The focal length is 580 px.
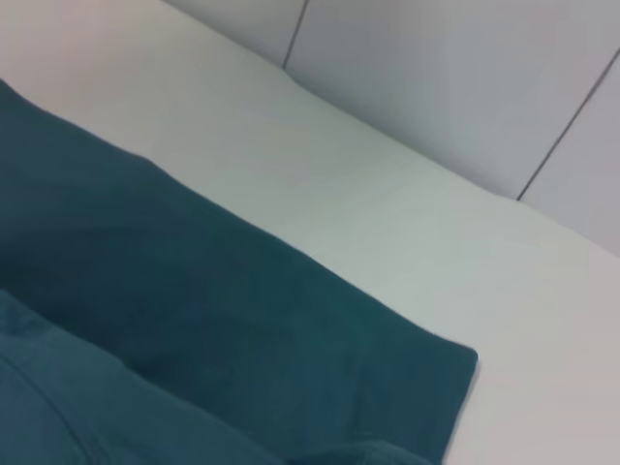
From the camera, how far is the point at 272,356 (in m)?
0.438

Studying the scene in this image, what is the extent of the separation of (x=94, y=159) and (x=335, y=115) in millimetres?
386

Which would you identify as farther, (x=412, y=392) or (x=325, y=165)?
(x=325, y=165)

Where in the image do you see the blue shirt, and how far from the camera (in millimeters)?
(195, 321), 440 millimeters

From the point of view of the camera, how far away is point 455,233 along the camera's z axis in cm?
69.0

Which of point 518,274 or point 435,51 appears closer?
point 518,274

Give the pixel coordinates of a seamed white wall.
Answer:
(465, 78)

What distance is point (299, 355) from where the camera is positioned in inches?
17.64

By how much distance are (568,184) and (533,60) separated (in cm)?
17.1

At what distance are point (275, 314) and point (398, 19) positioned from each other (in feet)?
1.637

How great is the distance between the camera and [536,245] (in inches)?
29.05

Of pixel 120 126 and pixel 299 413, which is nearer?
pixel 299 413

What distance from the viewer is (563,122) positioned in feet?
2.491

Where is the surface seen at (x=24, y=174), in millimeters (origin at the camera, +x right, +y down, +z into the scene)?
(-248, -51, 505)

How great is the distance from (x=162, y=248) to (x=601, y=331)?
464 millimetres

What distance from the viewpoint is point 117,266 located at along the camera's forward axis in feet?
1.499

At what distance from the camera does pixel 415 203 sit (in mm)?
715

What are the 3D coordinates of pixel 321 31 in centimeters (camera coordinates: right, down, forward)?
(0.8, -29.5, 85.4)

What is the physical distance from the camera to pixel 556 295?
65.7 centimetres
